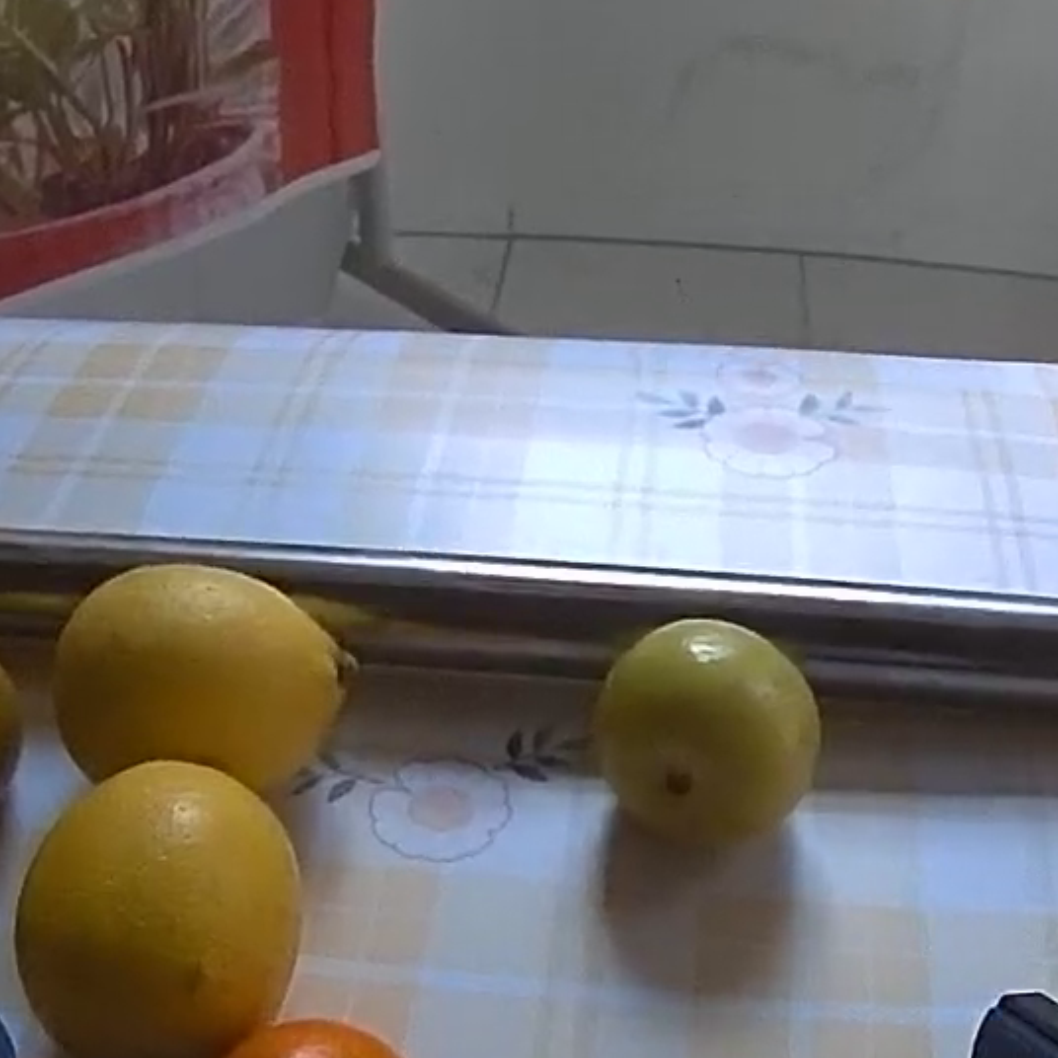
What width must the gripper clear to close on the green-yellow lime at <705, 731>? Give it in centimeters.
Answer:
Just about 4.8 cm.
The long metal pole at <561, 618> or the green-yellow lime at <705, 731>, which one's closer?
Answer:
The green-yellow lime, it seems.
